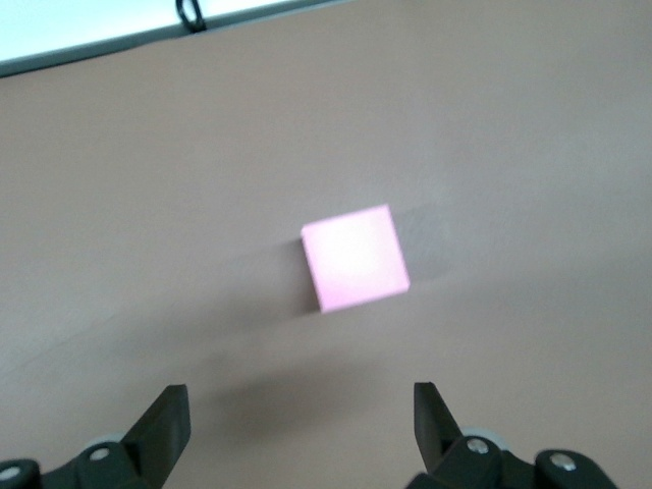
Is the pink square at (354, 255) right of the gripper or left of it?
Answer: right
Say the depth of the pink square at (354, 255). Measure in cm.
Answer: 26.9
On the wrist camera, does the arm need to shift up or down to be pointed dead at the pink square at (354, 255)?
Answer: up
